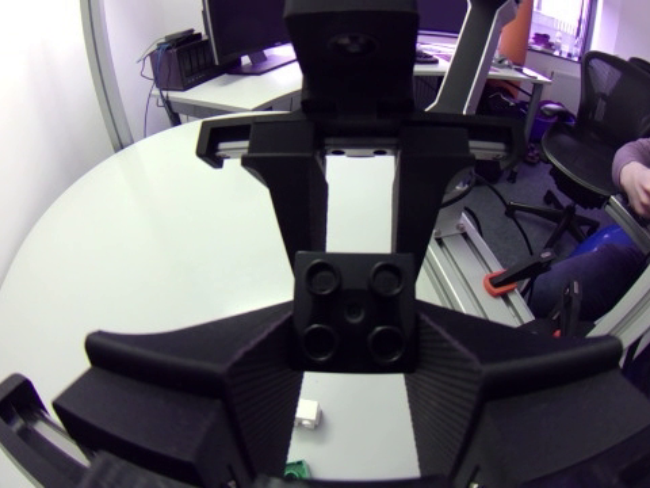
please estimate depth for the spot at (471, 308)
30.5 centimeters.
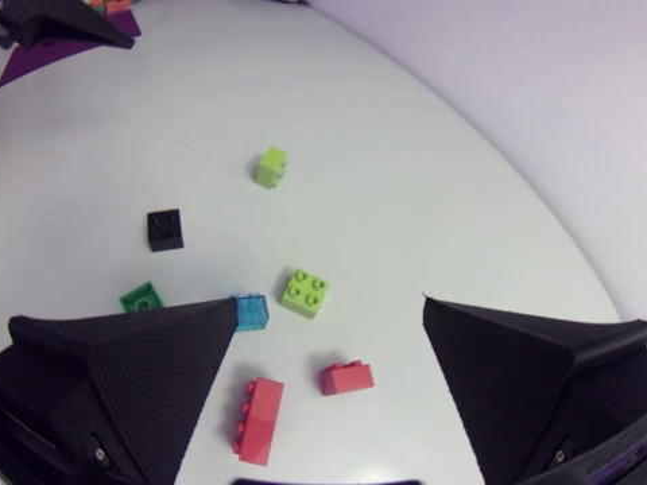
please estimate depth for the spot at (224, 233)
27.9 centimeters.
